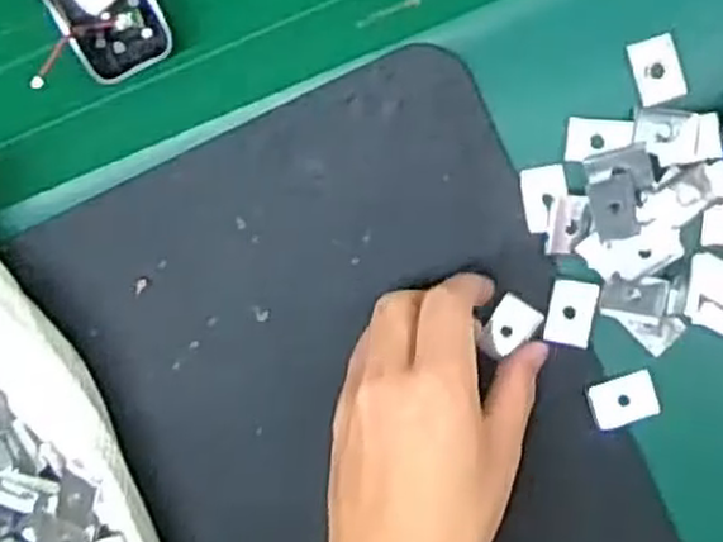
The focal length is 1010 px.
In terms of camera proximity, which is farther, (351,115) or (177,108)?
(177,108)

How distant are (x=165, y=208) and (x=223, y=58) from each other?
0.271 ft

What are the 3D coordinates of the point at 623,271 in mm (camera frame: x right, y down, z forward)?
(114, 0, 437)

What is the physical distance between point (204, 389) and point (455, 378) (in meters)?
0.147

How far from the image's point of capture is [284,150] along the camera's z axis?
47.0 cm

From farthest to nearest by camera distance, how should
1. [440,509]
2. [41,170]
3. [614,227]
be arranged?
[41,170]
[614,227]
[440,509]

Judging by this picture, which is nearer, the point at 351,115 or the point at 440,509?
the point at 440,509

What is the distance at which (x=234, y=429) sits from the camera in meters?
0.486

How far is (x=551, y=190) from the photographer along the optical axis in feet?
1.464

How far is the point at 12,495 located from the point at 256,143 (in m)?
0.199

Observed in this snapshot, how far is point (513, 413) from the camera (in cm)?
42.0

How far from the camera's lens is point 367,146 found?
0.460m

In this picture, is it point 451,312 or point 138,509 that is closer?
point 451,312

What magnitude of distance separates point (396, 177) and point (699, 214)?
13.5cm

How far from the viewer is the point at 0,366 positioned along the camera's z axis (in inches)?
18.68

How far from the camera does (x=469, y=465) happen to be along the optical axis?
0.387m

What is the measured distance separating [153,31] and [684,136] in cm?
24.7

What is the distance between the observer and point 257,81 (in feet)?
1.697

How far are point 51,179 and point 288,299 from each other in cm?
13.5

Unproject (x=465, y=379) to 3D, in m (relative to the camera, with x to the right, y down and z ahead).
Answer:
(0.040, 0.042, 0.393)

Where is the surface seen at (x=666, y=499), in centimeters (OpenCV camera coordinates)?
(13.8, 10.4, 45.3)

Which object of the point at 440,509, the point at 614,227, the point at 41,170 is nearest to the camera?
the point at 440,509

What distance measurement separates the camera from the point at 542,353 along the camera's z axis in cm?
44.6
